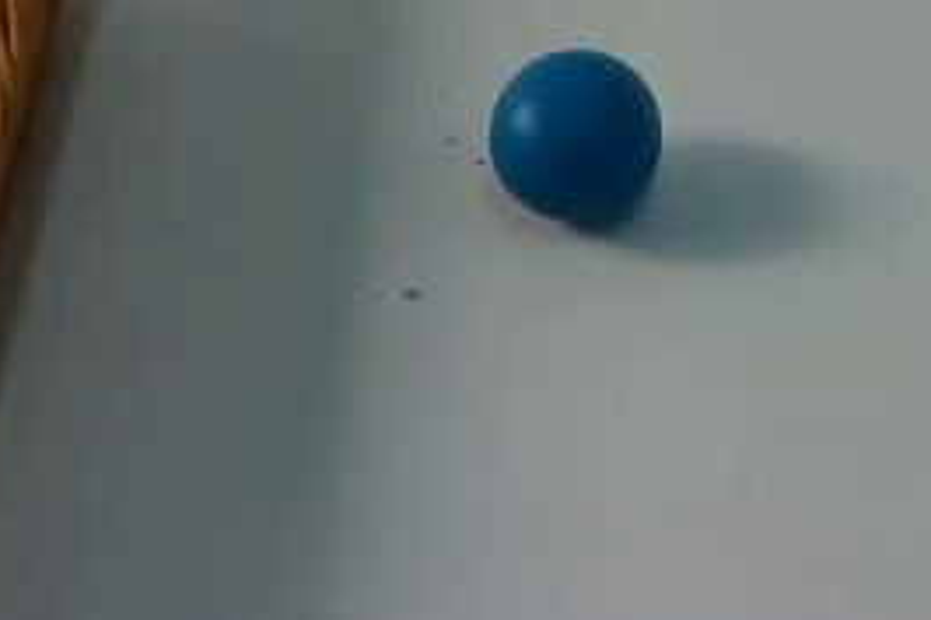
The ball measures 4.2 cm across.
